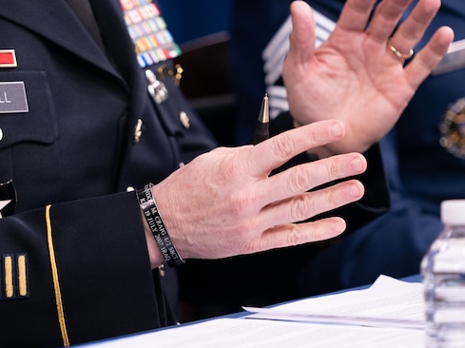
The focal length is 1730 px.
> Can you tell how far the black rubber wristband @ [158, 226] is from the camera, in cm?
Roughly 148 cm.
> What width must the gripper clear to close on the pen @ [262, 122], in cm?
It's about 1 cm across.
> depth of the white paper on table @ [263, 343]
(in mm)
About 1261 mm from the camera.
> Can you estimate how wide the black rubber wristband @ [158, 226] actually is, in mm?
Approximately 12 mm.
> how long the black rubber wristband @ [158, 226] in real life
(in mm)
Approximately 71 mm.
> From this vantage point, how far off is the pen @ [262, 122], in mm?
I'd estimate 1491 mm.
